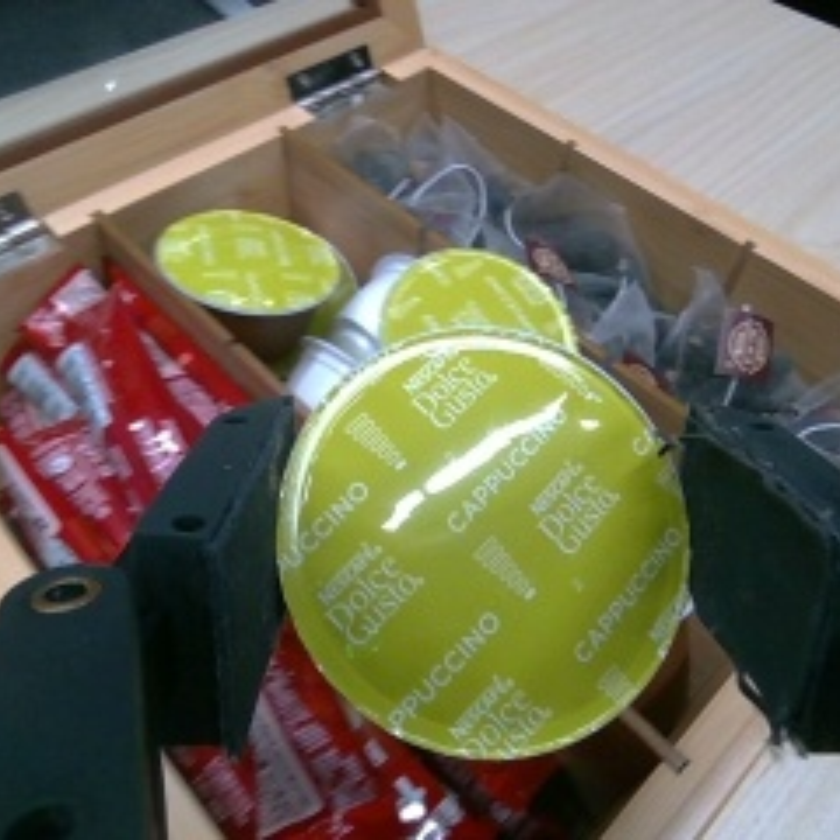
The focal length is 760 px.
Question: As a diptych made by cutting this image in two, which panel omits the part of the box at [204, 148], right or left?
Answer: Right

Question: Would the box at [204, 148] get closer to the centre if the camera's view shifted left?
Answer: Yes

